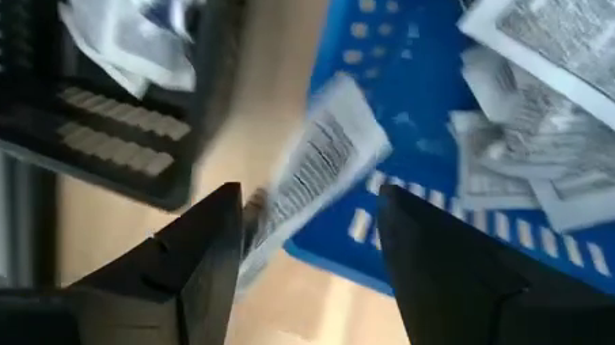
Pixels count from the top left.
Is the gripper's fingertip position past the white packet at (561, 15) after moving 0.81 centimeters forward? True or false?
false

The white packet is the target. Which way does the blue bin at (395, 44) have to move in the image to reach it, right or left?
right

Would the gripper's fingertips pass the blue bin at (395, 44) on a forward move of 2 centimeters? True or false?
false

So the gripper's too close to the blue bin at (395, 44) — which way should it move in the image, up or down?
down

